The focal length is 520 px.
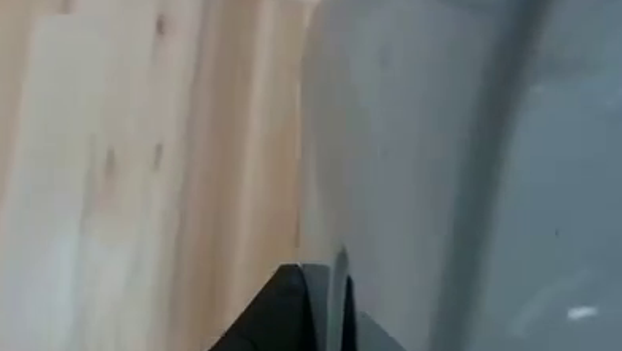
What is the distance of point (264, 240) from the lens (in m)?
0.29

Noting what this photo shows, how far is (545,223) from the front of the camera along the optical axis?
11.67 inches

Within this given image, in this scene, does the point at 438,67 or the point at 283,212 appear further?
the point at 438,67

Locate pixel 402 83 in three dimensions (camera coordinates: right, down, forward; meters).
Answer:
(0.053, -0.055, 0.318)

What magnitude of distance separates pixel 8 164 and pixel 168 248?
9.9 centimetres

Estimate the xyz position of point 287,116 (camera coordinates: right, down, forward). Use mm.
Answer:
(-14, -34, 303)

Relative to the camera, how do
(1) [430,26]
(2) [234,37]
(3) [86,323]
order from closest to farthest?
(3) [86,323] → (2) [234,37] → (1) [430,26]

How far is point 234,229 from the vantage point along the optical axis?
285 mm

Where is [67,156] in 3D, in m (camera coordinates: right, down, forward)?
(-0.135, -0.011, 0.273)

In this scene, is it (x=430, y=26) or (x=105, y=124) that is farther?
(x=430, y=26)

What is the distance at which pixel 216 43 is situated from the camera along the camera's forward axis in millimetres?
302

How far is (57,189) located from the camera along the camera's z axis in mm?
269

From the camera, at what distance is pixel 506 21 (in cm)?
33.0

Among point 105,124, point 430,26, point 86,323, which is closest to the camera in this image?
point 86,323

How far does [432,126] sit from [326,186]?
0.244 ft

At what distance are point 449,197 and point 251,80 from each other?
5.28 inches

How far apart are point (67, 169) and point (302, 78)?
0.476 ft

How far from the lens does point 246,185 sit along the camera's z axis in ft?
0.95

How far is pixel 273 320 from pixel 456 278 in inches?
9.32

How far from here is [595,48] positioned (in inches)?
12.67

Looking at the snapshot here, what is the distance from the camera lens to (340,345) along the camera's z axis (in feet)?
0.26

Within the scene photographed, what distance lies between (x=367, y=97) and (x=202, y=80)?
0.322 feet

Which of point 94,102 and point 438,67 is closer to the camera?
point 94,102
